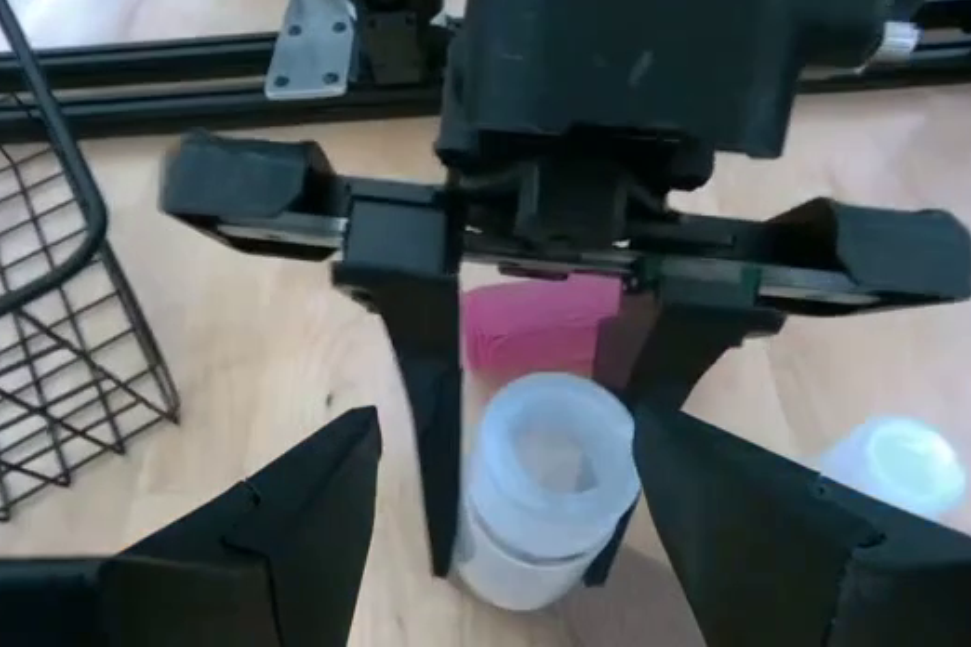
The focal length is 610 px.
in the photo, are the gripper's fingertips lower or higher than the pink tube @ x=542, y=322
lower
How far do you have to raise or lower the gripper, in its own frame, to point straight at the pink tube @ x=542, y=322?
down by 31 millimeters
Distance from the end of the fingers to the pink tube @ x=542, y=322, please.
142 millimeters
